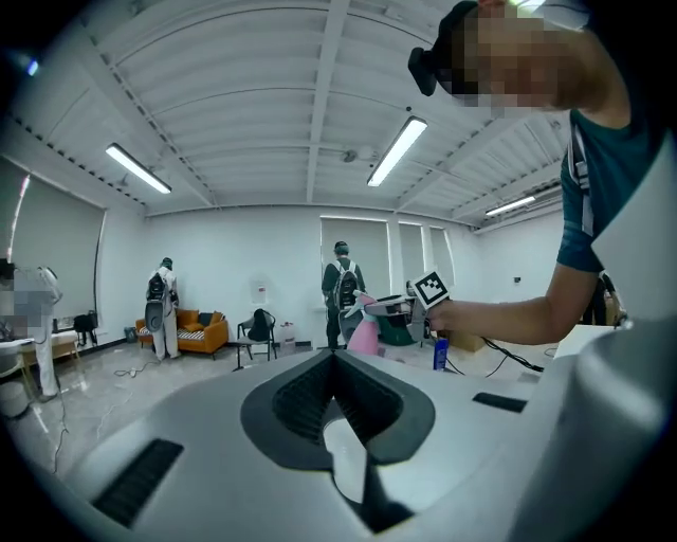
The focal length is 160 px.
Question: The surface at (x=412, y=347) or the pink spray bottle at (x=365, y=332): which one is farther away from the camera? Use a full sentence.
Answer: As for the surface at (x=412, y=347) and the pink spray bottle at (x=365, y=332), the farther away is the surface at (x=412, y=347).

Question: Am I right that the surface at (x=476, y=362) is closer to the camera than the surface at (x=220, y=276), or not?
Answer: yep

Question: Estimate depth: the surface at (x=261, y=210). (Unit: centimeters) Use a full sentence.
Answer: The camera sees the surface at (x=261, y=210) at a depth of 312 centimeters.

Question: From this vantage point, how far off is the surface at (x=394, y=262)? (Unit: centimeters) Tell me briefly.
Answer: The surface at (x=394, y=262) sits 371 centimeters from the camera.

